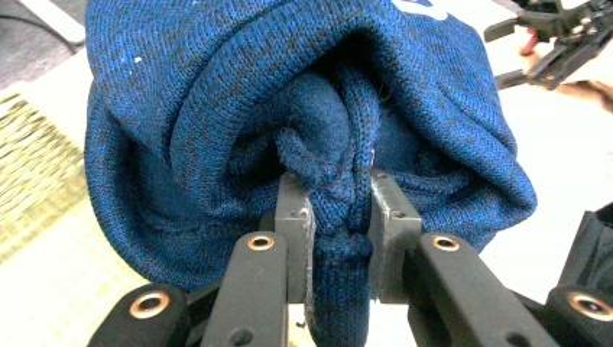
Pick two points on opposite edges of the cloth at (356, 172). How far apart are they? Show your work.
True size: about 13.5 cm
Endpoints: (87, 172), (524, 172)
Size in the image = 524 - 87 = 437 px
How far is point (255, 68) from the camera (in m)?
0.07
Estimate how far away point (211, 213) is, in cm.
9.3
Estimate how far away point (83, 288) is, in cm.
28.0
